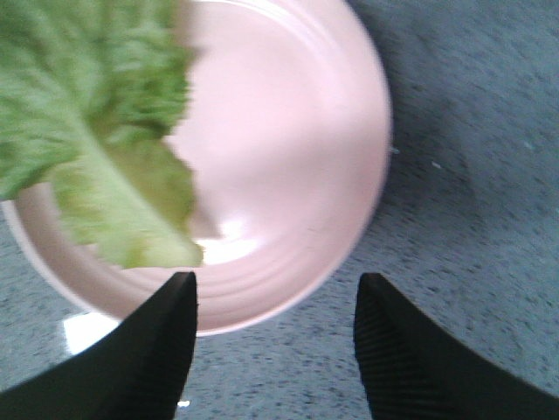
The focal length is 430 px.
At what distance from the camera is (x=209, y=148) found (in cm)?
23.5

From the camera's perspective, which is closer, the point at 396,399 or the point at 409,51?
the point at 396,399

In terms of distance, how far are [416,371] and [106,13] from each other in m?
0.211

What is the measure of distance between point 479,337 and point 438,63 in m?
0.146

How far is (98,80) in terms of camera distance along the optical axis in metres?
0.212

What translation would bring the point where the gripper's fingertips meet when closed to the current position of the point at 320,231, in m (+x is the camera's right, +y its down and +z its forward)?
(0.021, -0.012, 0.101)

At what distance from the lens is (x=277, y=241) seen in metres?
0.230

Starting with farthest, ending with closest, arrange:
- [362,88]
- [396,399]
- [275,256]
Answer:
[275,256] → [362,88] → [396,399]

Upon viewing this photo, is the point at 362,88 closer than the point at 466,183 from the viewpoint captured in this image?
Yes

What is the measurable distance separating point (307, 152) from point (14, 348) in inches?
7.94

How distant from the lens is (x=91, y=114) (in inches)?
8.43

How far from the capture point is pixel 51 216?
234 mm

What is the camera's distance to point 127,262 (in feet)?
0.701

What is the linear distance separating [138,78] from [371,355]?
176mm

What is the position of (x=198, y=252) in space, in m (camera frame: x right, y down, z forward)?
(-0.040, 0.028, 0.217)

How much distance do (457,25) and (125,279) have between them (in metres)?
0.221

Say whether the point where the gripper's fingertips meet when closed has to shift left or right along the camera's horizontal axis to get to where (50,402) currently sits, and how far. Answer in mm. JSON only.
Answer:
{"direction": "left", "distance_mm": 32}

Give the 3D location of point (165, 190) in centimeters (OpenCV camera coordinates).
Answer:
(-5.8, -0.3, 22.3)

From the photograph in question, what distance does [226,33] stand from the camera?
22.8 centimetres

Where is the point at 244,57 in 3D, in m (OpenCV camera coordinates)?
(-0.018, -0.074, 0.229)

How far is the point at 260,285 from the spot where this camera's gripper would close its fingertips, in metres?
0.107

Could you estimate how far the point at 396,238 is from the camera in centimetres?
23.3

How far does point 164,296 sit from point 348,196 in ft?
0.433

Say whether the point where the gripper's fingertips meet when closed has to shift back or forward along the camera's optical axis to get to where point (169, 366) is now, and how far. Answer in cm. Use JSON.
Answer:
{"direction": "back", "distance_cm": 2.9}

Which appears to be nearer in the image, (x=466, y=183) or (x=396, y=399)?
(x=396, y=399)

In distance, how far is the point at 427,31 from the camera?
0.750 ft

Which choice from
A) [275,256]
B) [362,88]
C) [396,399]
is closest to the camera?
[396,399]
